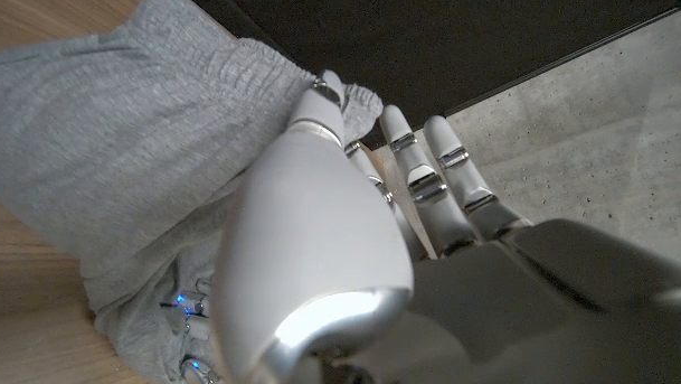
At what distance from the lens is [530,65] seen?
0.656m

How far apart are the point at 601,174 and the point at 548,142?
0.507 feet

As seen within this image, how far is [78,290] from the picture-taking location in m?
0.216

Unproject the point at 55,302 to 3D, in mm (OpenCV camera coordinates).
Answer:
(-232, 83, 203)

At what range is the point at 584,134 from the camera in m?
0.737

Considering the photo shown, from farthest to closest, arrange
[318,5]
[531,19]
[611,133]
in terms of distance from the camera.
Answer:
1. [611,133]
2. [531,19]
3. [318,5]

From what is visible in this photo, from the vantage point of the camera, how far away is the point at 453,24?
0.500m

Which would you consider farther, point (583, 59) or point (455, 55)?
point (583, 59)

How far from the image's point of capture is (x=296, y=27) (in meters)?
0.465

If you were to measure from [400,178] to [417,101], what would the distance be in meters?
0.314

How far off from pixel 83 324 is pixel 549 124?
3.556 ft

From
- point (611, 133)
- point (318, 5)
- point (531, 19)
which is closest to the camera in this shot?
point (318, 5)

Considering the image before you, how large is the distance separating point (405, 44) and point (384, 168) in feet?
1.702

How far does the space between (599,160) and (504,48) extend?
45.4cm

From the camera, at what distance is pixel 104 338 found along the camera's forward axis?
22.0 cm

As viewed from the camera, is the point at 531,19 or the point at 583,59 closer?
the point at 531,19

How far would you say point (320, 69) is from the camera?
555 millimetres

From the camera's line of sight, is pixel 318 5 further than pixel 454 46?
No

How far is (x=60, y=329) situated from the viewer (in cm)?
20.2

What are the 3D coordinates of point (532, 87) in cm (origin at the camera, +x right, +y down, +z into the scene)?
(61.8, -30.5, 80.0)

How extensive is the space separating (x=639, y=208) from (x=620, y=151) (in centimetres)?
15.3

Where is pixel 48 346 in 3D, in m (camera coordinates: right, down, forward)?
(-0.229, 0.112, 0.195)

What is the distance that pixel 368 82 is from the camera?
61.2 cm
